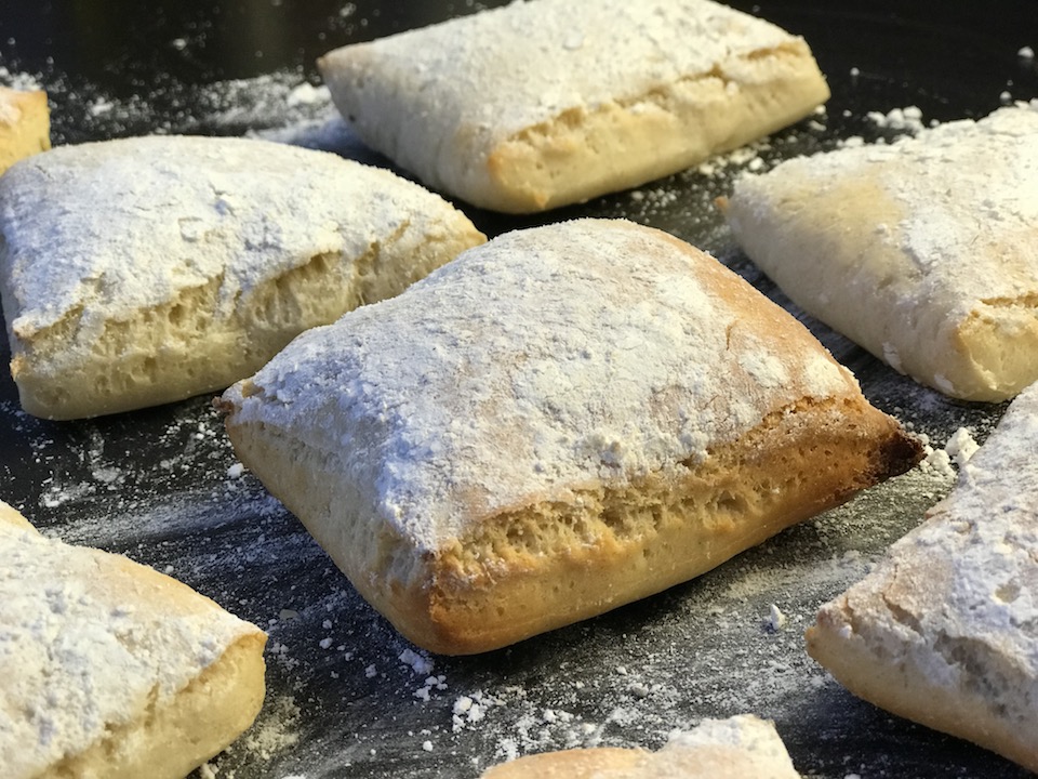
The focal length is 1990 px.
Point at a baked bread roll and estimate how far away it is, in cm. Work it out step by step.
Position in the image: (553, 431)
Edge pixels: (244, 463), (893, 420)
Size in the image = √((893 − 244)² + (463 − 420)²) = 650 px
Actual size ≈ 8.5 cm
Depth = focal length × actual size ÷ size in the image = 1990 × 8.5 ÷ 650 = 26.0 cm
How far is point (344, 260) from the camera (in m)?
0.31
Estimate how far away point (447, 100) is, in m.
0.34
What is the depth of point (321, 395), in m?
0.27
